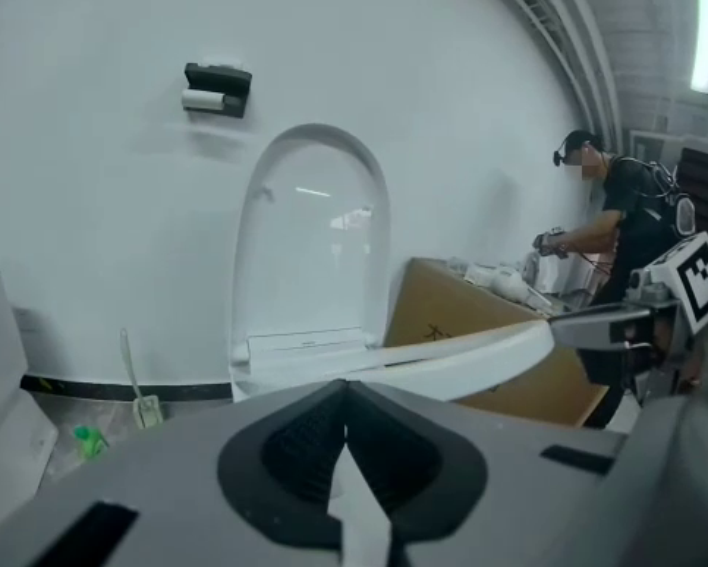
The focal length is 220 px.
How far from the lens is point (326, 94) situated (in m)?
0.543

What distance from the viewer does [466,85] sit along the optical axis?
2.420 ft

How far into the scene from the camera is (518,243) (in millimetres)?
1413

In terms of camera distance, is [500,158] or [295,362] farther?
[500,158]

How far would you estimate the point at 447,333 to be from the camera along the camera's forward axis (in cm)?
75.7

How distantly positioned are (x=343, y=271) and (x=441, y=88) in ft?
2.885

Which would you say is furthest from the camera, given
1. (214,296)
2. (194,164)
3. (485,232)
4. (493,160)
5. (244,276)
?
(485,232)

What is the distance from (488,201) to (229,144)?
4.035ft

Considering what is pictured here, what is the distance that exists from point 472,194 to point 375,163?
0.744 meters

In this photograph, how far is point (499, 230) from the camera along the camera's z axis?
1.217 metres

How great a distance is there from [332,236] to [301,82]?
19.30 inches

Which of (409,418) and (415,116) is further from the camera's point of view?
(415,116)

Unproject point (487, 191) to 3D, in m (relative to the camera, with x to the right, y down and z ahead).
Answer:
(0.720, -0.488, 1.039)

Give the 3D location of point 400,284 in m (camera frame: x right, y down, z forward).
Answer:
(0.211, 0.007, 0.986)

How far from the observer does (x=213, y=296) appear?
2.047ft

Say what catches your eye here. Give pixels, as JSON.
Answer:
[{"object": "seat", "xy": [455, 359]}]

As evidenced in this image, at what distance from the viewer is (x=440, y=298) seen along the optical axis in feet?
2.603

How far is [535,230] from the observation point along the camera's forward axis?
1.519m
